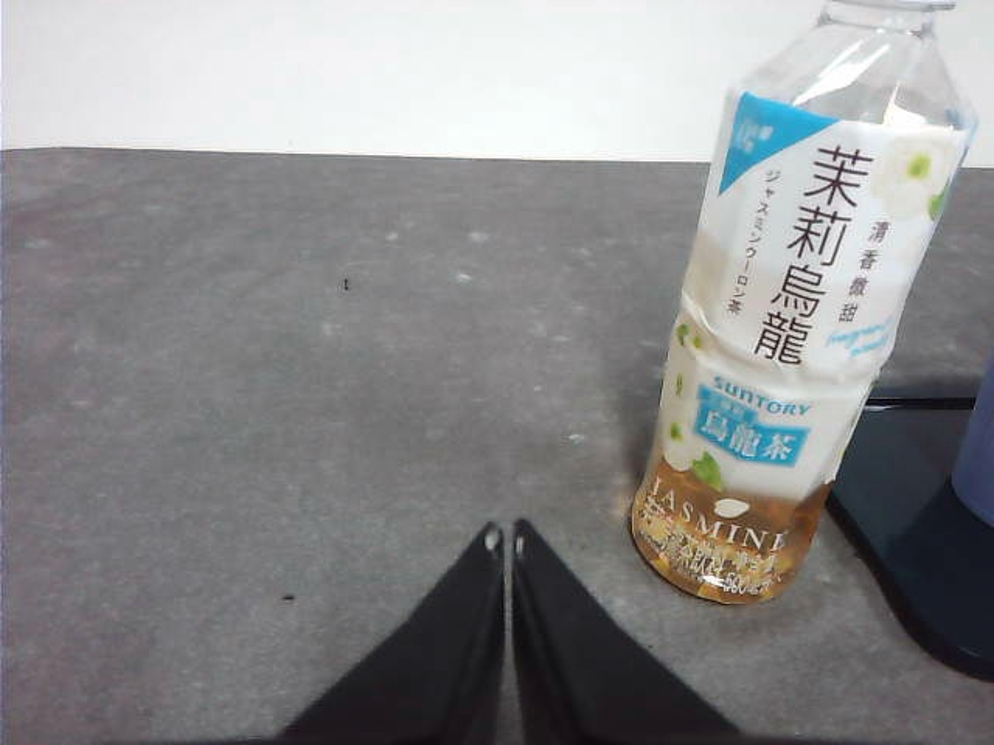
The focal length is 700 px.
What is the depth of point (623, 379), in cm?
38.0
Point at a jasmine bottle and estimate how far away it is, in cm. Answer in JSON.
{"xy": [792, 311], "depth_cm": 19.4}
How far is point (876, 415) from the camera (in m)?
0.362
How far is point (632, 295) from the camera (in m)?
0.465
